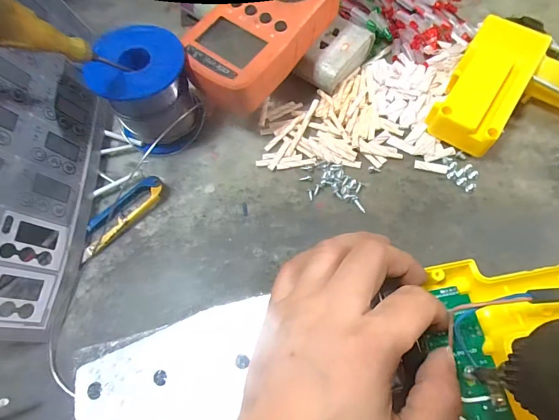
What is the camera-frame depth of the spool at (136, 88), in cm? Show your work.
Edge pixels: (122, 27), (163, 155)
Real size across the line of sight ~ 9.9 cm
Size in pixels = sqrt((163 - 122)**2 + (155 - 27)**2) = 134 px
Focal length ~ 350 px
Depth = focal length * real size / size in pixels = 350 * 9.9 / 134 = 25.9 cm
